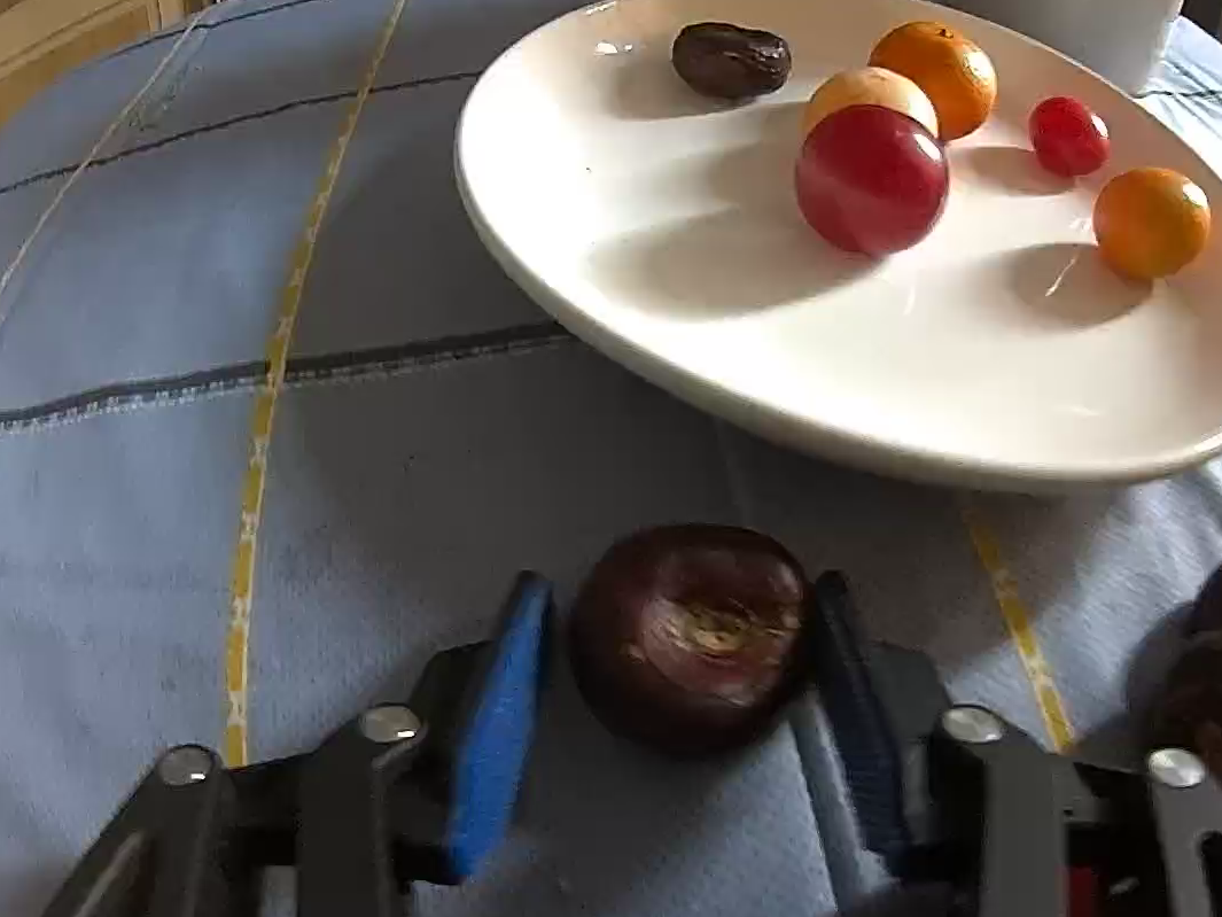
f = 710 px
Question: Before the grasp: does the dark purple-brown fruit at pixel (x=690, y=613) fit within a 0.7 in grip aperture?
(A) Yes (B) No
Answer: B

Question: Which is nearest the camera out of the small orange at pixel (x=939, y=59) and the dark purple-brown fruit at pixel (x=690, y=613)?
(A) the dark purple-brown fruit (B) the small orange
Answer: A

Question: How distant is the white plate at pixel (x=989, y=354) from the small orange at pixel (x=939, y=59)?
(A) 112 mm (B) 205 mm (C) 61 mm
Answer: A

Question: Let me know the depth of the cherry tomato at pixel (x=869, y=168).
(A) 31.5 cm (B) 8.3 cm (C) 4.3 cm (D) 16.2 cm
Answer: D

